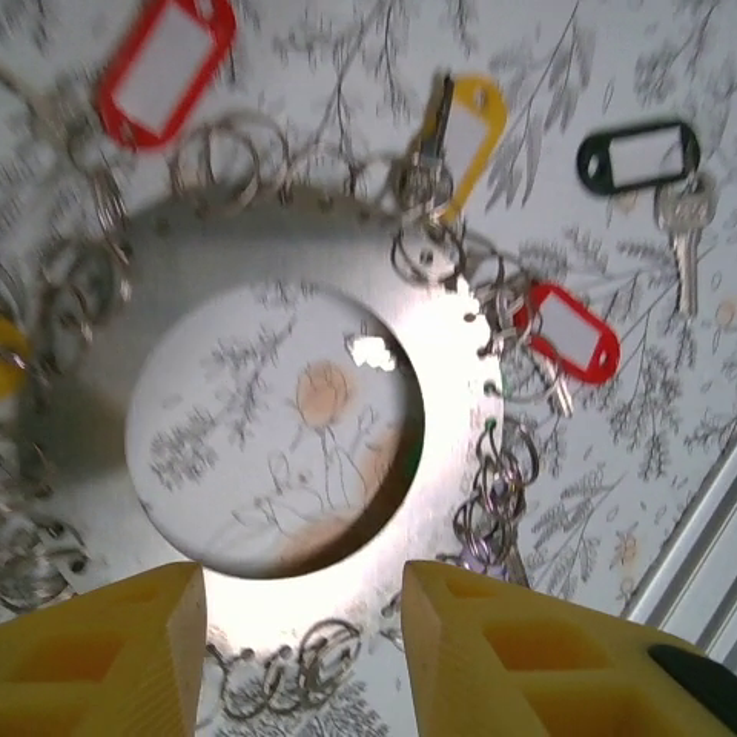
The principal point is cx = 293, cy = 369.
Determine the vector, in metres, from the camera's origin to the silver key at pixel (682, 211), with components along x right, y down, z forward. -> (0.139, -0.056, 0.211)
